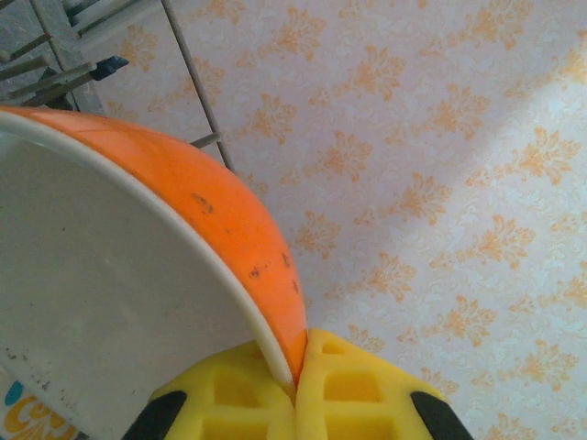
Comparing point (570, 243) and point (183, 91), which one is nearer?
point (570, 243)

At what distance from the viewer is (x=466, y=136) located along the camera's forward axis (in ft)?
1.203

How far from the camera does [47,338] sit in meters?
0.130

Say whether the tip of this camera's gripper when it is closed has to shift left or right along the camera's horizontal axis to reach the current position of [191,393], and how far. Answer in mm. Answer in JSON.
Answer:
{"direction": "left", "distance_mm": 19}

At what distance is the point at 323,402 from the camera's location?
6.0cm

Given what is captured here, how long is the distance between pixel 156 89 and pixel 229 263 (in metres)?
0.429

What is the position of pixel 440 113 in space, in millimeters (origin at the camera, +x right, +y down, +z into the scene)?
(148, -107, 369)

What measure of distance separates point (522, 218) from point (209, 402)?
39.4 centimetres

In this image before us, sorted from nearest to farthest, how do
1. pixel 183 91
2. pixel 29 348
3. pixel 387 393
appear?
pixel 387 393 → pixel 29 348 → pixel 183 91

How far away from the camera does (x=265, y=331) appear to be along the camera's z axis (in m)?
0.065

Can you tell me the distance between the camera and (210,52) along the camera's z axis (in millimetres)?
409

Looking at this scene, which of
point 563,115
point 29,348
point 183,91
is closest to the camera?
point 29,348

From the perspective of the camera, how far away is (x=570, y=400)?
0.381 metres

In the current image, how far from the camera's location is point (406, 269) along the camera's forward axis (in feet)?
1.304

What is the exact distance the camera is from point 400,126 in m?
0.379

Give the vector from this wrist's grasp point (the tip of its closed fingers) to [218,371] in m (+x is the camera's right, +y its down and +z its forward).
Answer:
(-0.016, -0.005, -0.023)

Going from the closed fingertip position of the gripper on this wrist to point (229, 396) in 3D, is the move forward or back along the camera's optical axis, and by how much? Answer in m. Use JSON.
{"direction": "back", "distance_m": 0.023}

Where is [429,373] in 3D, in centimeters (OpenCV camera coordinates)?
(15.2, 17.9, 40.7)

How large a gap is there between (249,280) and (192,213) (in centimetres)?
1.6

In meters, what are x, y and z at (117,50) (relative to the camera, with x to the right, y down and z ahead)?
(-0.218, -0.202, 0.432)

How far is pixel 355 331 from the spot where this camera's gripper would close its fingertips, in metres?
0.347

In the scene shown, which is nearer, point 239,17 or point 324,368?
point 324,368

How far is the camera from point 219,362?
7.4cm

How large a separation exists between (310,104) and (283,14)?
0.101 metres

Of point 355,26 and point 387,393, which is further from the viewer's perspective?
point 355,26

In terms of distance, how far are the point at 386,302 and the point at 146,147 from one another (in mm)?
375

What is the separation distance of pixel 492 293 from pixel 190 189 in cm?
39.8
